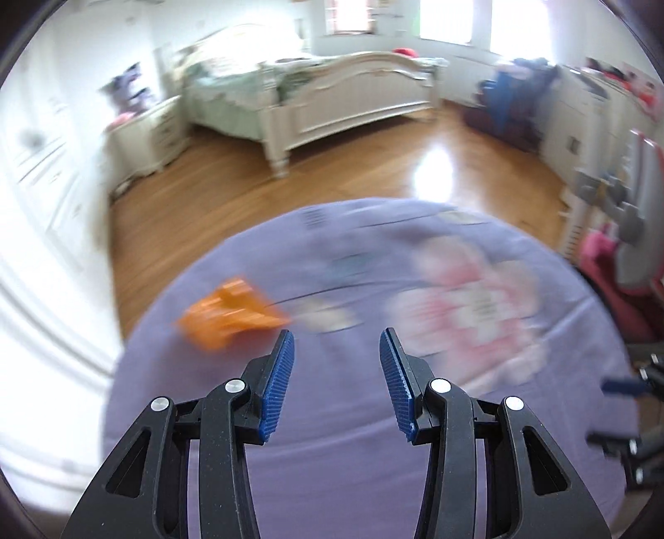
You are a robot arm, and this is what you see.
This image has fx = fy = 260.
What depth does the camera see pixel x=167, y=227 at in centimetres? 118.5
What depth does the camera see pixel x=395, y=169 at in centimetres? 138.5
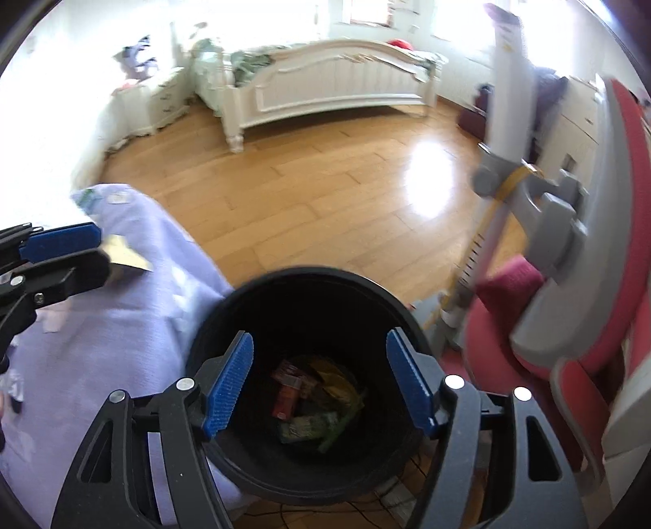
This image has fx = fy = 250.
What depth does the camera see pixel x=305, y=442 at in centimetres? 36.8
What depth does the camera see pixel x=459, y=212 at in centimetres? 105.9
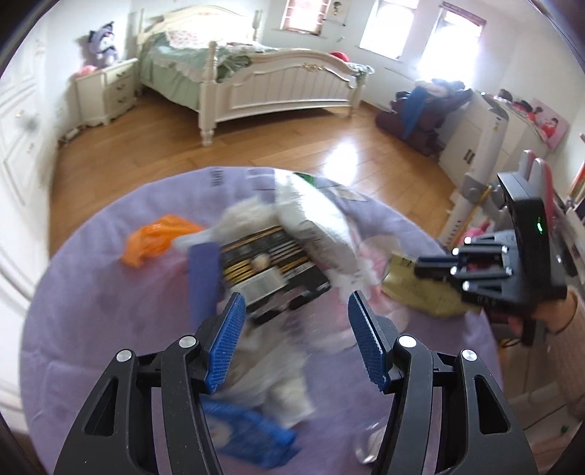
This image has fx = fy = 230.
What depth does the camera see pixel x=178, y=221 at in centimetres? 18.9
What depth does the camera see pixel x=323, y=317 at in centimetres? 18.8
